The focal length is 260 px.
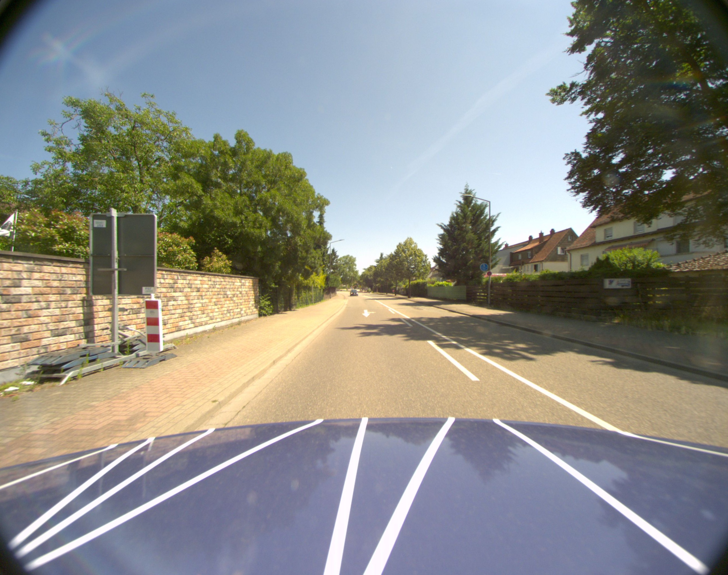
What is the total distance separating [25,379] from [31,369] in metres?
0.45

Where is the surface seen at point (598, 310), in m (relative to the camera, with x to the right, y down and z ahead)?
(9.86, 0.85, 10.80)

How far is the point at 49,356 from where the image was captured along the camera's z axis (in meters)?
4.41

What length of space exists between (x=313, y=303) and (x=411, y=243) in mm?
19611

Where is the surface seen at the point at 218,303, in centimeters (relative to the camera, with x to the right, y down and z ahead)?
(-544, 49, 943)

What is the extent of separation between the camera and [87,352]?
16.4 feet

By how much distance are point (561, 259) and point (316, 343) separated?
48951 mm

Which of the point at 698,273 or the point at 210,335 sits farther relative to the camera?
the point at 698,273

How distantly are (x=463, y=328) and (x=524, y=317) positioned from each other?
217 inches

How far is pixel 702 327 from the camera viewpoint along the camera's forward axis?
7.99m

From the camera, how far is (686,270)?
14775 millimetres

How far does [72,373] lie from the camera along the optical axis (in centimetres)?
409

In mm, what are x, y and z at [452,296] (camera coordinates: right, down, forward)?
(9743, 698, 28639)

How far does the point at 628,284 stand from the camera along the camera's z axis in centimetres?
1055

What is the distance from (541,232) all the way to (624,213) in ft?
139

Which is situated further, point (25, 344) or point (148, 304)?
point (148, 304)

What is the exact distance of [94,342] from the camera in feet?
16.8

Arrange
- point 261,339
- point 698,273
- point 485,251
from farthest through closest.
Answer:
point 485,251
point 698,273
point 261,339

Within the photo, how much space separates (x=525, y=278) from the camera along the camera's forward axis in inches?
642

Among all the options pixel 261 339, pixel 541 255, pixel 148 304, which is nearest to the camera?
pixel 148 304

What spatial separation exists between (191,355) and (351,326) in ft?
20.6

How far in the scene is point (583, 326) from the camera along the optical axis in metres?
10.4

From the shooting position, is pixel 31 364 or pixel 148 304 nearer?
pixel 31 364
